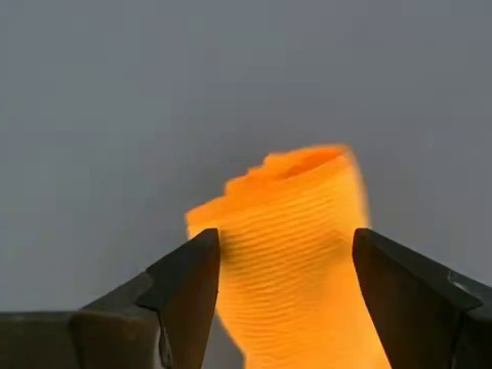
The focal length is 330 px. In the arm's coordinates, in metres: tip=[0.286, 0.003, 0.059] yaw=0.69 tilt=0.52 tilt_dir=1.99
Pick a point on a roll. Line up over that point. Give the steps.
Roll: pixel (294, 257)
Spot straight below the gripper: (286, 246)
Gap right in the picture ≈ 0.001 m
Gap up in the picture ≈ -0.003 m
Picture right, in the arm's axes = (cos(yaw), sin(yaw)) = (cos(0.69), sin(0.69)) = (0.771, 0.637)
Picture up, in the arm's axes = (-sin(yaw), cos(yaw)) = (-0.637, 0.771)
Move = gap right × picture right + gap up × picture up = 0.001 × (0.771, 0.637) + (-0.003) × (-0.637, 0.771) = (0.003, -0.002) m
Goal = tip + move = (0.286, 0.003) + (0.003, -0.002) = (0.289, 0.001) m
Length of the move = √(0.003² + (-0.002)²) = 0.004 m
Lined up before the move (within 0.02 m)? 0.004 < 0.02, so yes
